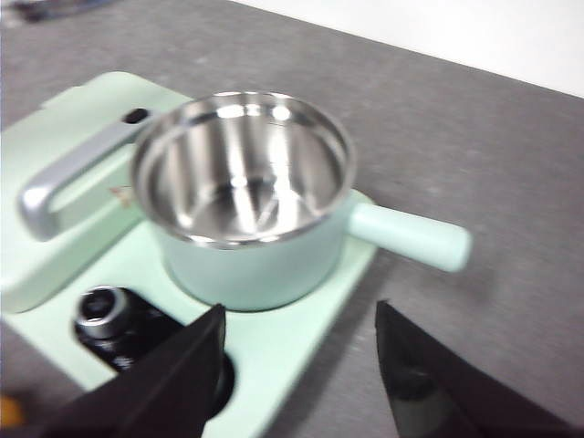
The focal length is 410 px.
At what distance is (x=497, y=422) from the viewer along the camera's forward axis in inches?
2.60

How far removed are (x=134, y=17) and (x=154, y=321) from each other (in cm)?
65.9

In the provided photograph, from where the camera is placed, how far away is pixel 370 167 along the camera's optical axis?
490mm

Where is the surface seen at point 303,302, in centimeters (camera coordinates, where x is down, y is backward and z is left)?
(6.4, -31.2, -0.3)

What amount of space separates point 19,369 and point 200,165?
0.221 m

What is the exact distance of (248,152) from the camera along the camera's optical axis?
34.6cm

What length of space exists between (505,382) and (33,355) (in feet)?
1.258

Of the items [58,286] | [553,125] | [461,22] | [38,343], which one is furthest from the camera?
[461,22]

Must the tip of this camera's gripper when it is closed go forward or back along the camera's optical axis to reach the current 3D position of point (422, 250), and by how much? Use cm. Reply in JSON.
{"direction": "forward", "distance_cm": 14.9}

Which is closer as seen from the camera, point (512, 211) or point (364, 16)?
point (512, 211)

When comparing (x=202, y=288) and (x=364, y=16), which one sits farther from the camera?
(x=364, y=16)

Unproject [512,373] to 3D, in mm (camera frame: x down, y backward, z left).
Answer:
(125, -331, -171)

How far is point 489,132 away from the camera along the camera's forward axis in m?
0.532

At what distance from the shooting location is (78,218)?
319 millimetres

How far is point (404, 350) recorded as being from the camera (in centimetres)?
9.4

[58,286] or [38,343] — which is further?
[58,286]

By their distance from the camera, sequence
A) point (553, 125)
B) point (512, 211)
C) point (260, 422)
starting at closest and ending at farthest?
1. point (260, 422)
2. point (512, 211)
3. point (553, 125)

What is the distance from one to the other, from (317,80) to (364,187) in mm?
229

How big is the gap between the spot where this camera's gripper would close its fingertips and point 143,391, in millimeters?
56

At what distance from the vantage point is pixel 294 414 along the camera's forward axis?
312mm

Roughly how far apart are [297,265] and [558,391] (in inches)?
9.22

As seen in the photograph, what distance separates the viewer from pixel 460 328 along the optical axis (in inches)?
14.05

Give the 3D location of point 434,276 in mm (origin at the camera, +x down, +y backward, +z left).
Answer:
(56, -392, -129)

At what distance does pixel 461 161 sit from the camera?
19.53 inches

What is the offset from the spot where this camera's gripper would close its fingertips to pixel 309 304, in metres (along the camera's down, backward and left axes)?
(0.036, -0.187, -0.007)

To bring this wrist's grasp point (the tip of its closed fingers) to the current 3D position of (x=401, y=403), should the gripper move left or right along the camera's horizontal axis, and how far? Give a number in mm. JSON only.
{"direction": "right", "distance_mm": 24}

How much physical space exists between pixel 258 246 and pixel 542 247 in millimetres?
315
